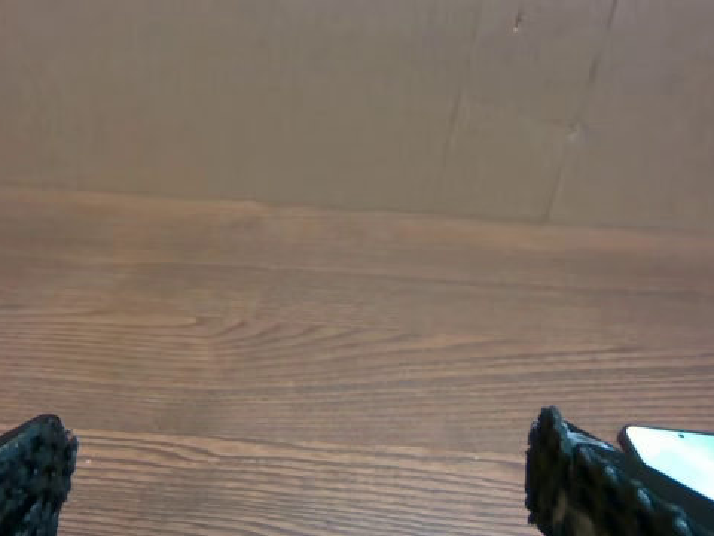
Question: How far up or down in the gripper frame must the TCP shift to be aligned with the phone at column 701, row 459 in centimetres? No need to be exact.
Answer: down by 16 cm

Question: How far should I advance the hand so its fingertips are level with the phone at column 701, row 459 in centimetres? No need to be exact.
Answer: 14 cm

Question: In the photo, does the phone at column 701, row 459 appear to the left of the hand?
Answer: no

